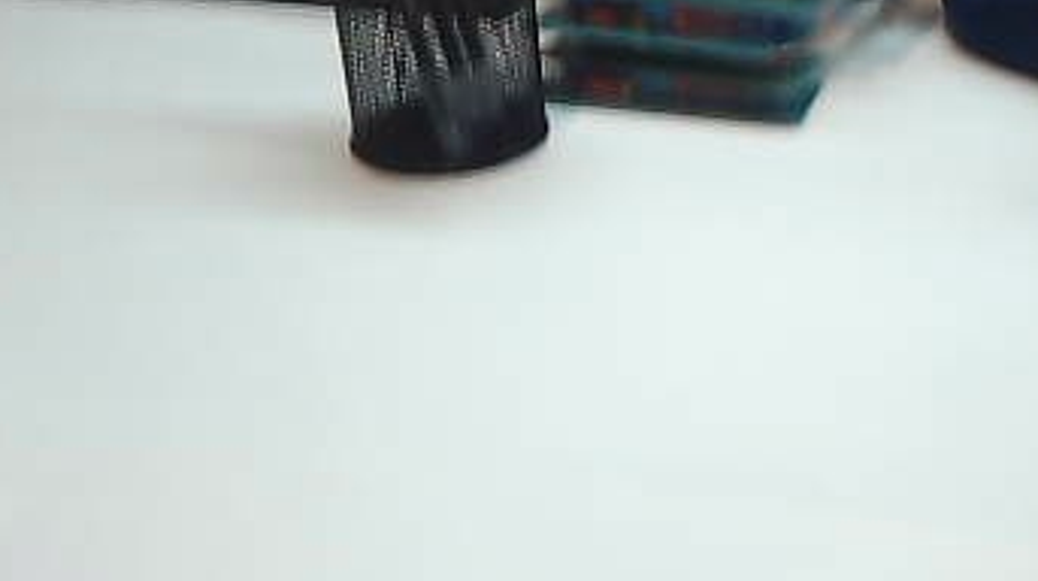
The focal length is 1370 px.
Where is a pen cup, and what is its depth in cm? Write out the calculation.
Position in the image: (431, 1)
Opposite edges: (341, 35), (534, 17)
Span in the image = sqrt((534 - 341)^2 + (35 - 17)^2) = 194 px
Real span ≈ 7.5 cm
Distance = focal length * real span / span in the image = 1370 * 7.5 / 194 = 53.0 cm
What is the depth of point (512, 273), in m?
0.48
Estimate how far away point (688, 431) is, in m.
0.40
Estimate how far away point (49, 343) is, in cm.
44.6
